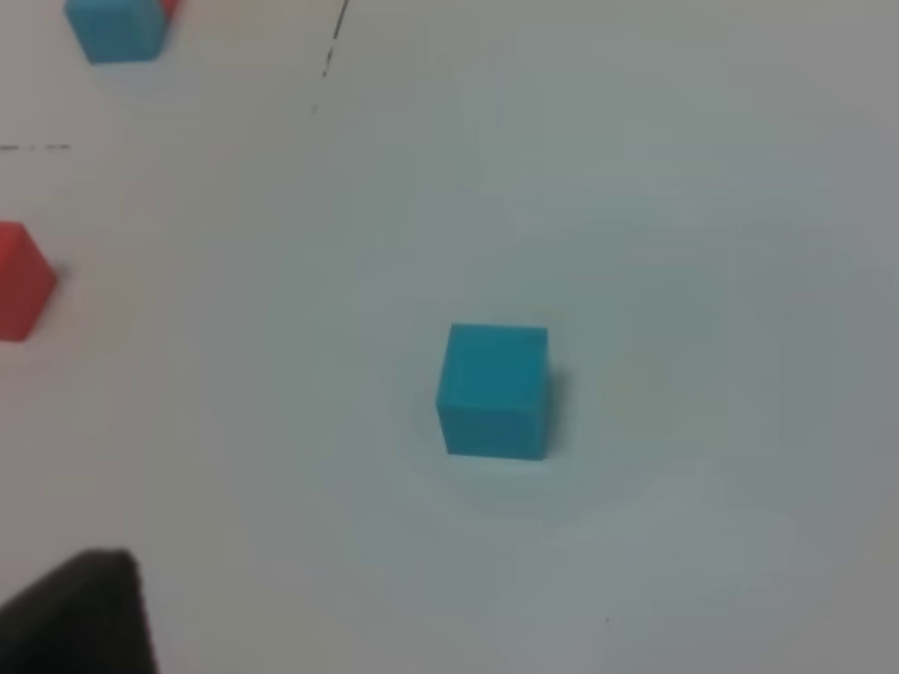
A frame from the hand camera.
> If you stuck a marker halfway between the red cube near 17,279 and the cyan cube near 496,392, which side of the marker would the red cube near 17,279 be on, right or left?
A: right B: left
B: left
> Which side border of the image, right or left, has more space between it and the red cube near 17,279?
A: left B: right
B: right
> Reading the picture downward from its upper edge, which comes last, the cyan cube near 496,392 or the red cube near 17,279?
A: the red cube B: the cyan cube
B: the cyan cube
